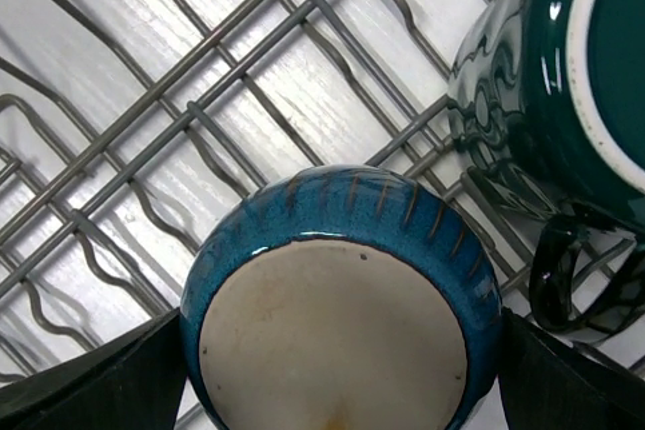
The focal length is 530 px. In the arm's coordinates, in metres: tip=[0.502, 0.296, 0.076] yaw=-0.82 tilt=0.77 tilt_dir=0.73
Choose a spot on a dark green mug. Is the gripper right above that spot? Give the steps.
Dark green mug: pixel (612, 104)
Where the gripper would land: (341, 324)
Gap right in the image ≈ 0.055 m
Gap up in the image ≈ 0.053 m
Image right, in the arm's axes = (cos(yaw), sin(yaw)) = (cos(-0.82), sin(-0.82)) = (0.682, -0.731)
Image up, in the arm's axes = (-sin(yaw), cos(yaw)) = (0.731, 0.682)
Move = gap right × image right + gap up × image up = 0.055 × (0.682, -0.731) + 0.053 × (0.731, 0.682) = (0.076, -0.004) m
Target = tip + move = (0.502, 0.296) + (0.076, -0.004) = (0.578, 0.292) m
Distance to move = √(0.076² + (-0.004)²) = 0.076 m
Lined up (within 0.02 m)? 0.076 ≥ 0.02, so no
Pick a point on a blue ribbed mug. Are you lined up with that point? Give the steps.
Blue ribbed mug: pixel (342, 298)
Where the gripper would land: (341, 324)
Gap right in the image ≈ 0.002 m
Gap up in the image ≈ 0.014 m
Image right, in the arm's axes = (cos(yaw), sin(yaw)) = (cos(-0.82), sin(-0.82)) = (0.682, -0.731)
Image up, in the arm's axes = (-sin(yaw), cos(yaw)) = (0.731, 0.682)
Move = gap right × image right + gap up × image up = 0.002 × (0.682, -0.731) + 0.014 × (0.731, 0.682) = (0.012, 0.008) m
Target = tip + move = (0.502, 0.296) + (0.012, 0.008) = (0.514, 0.304) m
Distance to move = √(0.012² + 0.008²) = 0.014 m
Lined up (within 0.02 m)? 0.014 < 0.02, so yes
